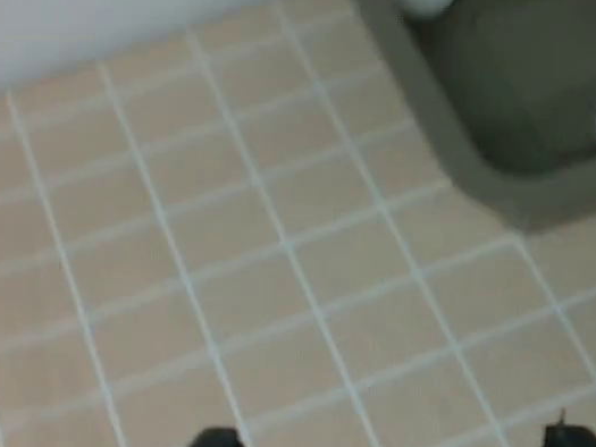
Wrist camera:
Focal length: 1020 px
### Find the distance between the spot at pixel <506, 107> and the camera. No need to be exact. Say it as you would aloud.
forty-nine centimetres

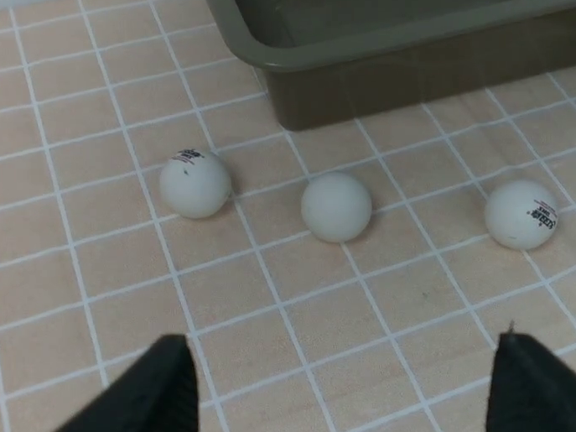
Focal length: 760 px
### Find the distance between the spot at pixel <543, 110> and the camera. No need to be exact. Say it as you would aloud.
fifty centimetres

